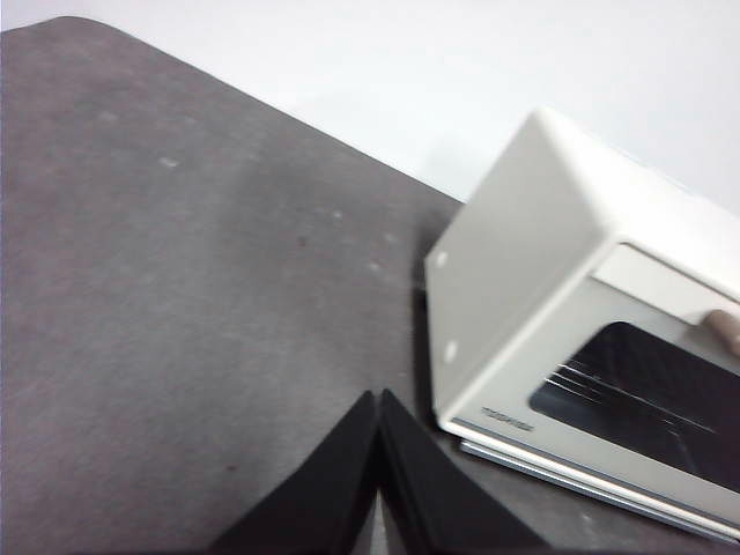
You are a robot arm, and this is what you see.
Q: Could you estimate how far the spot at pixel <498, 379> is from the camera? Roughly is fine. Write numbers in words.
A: thirteen inches
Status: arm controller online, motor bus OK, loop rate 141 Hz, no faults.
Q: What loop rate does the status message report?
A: 141 Hz
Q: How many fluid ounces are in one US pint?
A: 16 fluid ounces
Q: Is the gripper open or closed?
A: The gripper looks closed, with its fingertips together.
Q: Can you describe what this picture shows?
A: A white toaster oven with a dark front window sits on a dark grey speckled surface, with black gripper fingers at the bottom of the view.
